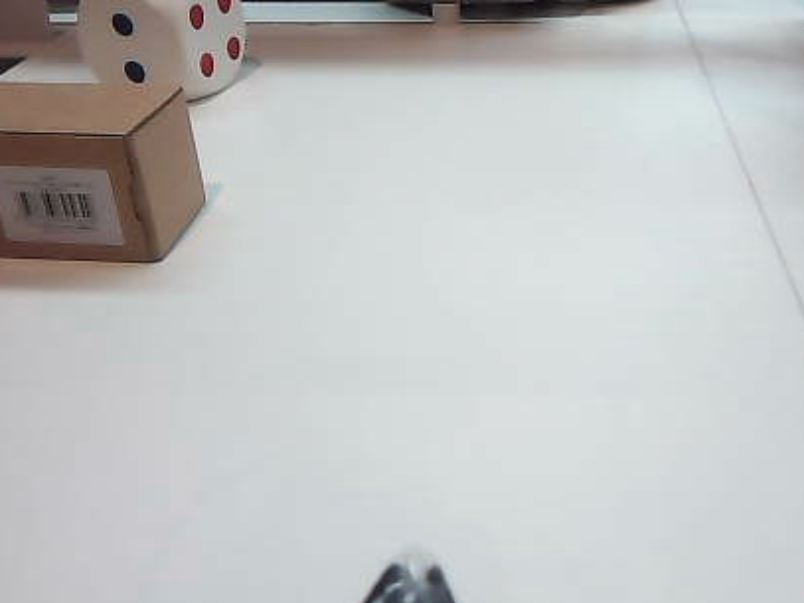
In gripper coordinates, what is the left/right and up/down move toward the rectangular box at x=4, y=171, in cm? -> Move 22.7 cm to the left and 11.9 cm down.
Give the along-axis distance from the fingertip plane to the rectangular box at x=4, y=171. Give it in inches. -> 12.0 in forward.
